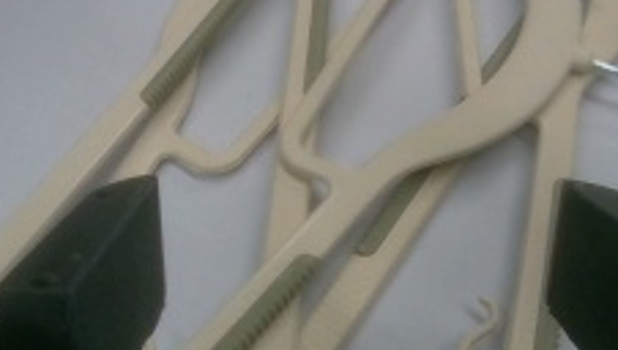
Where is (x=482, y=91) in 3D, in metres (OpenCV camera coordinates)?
(0.058, -0.028, 0.198)

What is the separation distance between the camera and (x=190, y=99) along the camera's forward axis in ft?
0.673

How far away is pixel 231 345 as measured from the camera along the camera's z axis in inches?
6.12

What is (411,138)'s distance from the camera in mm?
189

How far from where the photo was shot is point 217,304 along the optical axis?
0.166 metres

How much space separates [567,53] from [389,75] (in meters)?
0.062

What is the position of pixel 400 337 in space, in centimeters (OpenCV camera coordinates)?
(2.4, 4.3, 15.9)

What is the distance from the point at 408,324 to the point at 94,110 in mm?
128

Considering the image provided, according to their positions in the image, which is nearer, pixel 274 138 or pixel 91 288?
pixel 91 288

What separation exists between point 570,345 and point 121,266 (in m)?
0.125

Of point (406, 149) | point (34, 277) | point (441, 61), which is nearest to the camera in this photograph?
point (34, 277)

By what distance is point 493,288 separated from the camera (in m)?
0.166

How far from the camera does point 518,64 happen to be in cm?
20.4

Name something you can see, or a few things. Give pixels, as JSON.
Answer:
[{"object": "hangers", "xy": [436, 118]}]

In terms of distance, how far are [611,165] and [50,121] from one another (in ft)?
0.608

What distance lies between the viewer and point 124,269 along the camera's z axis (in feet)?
0.269

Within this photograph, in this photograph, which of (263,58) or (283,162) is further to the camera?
(263,58)

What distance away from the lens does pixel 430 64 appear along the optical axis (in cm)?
21.2
